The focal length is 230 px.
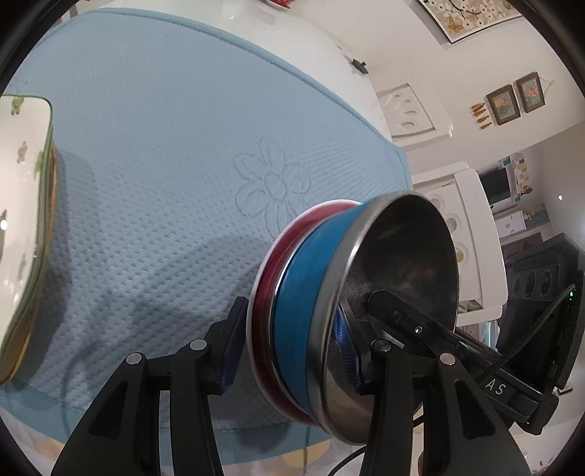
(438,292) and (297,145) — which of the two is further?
(297,145)

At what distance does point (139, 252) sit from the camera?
0.119 meters

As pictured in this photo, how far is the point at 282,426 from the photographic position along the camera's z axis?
13.6 centimetres

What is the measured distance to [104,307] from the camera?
0.315ft

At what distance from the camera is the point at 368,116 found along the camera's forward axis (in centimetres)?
43.2

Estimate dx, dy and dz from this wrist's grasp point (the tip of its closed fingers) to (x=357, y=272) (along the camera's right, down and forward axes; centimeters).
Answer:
(4.4, -1.6, 0.8)

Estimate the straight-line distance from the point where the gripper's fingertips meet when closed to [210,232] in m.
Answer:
0.074

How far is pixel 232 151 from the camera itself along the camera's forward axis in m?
0.181

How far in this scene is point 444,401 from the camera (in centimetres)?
4.1

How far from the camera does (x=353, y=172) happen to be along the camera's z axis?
0.284 meters

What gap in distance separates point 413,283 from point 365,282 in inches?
1.47

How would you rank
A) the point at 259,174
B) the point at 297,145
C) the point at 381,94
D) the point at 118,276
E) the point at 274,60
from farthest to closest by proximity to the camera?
the point at 381,94
the point at 274,60
the point at 297,145
the point at 259,174
the point at 118,276

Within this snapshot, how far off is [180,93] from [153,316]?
0.647ft

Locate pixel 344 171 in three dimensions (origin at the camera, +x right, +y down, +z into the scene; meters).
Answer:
(0.070, -0.094, 0.271)

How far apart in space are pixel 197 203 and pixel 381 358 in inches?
5.85

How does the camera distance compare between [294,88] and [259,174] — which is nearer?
[259,174]

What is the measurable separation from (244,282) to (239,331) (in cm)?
6.9

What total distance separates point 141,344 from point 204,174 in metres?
0.132

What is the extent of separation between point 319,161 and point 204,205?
0.494ft

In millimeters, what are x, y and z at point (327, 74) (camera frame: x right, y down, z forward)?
(83, -377, 389)

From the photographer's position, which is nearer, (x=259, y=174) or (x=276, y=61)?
(x=259, y=174)

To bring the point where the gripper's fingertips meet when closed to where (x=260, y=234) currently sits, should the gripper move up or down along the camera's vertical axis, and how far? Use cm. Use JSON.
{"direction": "up", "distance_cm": 4.2}

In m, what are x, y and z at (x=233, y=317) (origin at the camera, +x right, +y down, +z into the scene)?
(-0.025, 0.033, 0.093)

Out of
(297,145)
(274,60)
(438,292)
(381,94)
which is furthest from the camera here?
(381,94)

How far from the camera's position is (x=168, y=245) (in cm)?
13.2

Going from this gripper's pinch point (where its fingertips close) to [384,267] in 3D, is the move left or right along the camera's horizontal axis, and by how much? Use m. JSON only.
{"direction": "right", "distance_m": 0.064}

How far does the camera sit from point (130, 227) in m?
0.119
